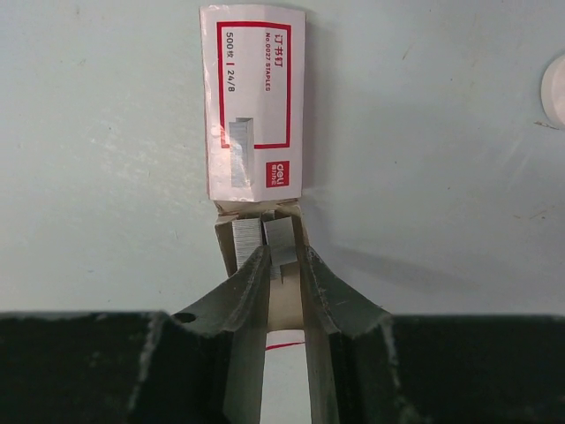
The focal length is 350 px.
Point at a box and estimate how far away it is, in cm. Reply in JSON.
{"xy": [252, 41], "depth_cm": 11.9}
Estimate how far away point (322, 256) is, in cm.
16.4
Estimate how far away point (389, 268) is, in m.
0.166
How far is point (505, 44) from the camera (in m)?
0.136
